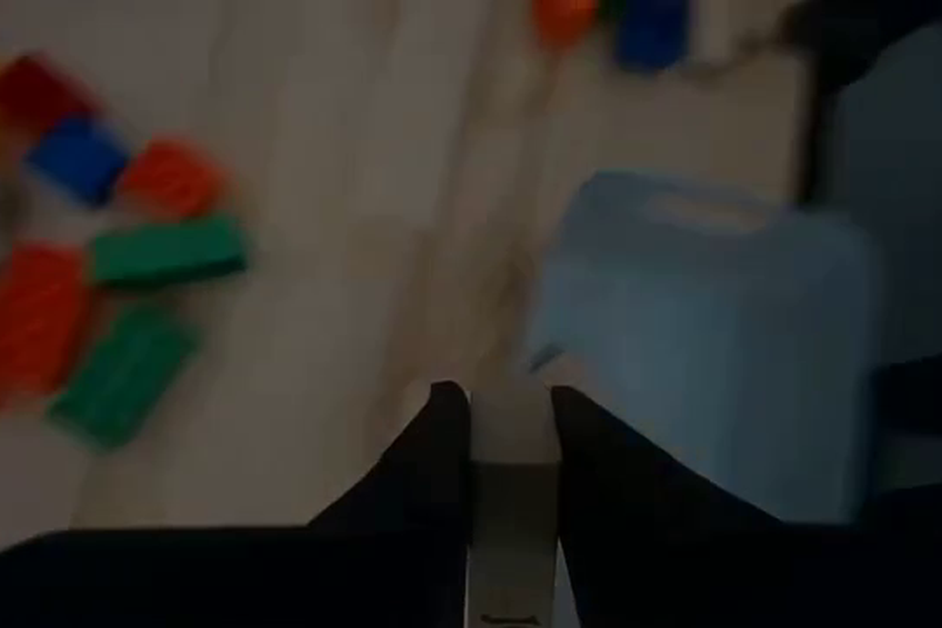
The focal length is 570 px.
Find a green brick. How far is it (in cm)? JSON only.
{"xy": [128, 374], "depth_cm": 25.5}
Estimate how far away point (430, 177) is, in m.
0.305
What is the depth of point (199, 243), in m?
0.254
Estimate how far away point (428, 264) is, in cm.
29.9
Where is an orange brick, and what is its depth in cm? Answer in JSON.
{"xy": [173, 180], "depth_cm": 26.7}
